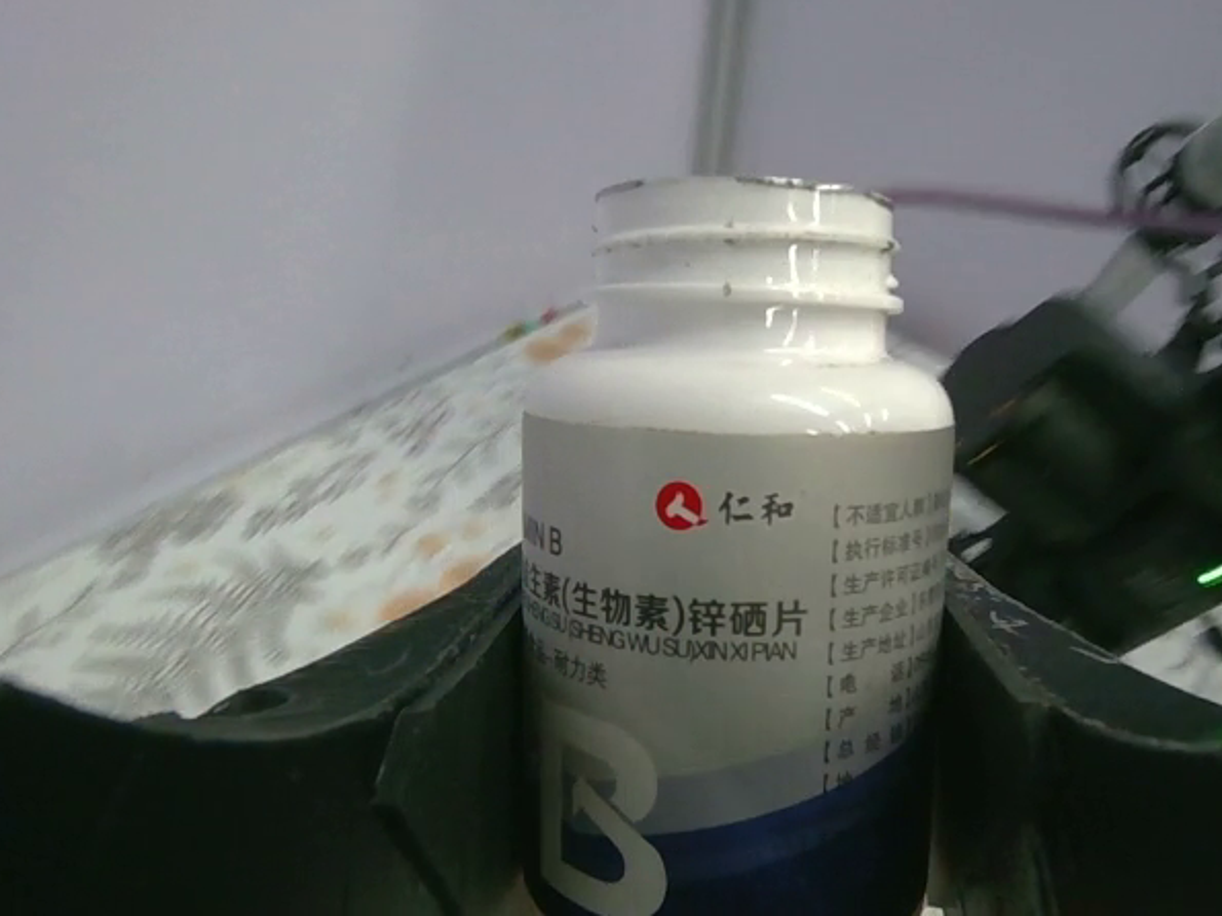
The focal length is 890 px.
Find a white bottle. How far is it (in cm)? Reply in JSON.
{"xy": [736, 444], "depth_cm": 8.2}
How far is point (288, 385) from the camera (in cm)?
61.9
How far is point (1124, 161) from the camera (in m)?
0.540
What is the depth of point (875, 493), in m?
0.088
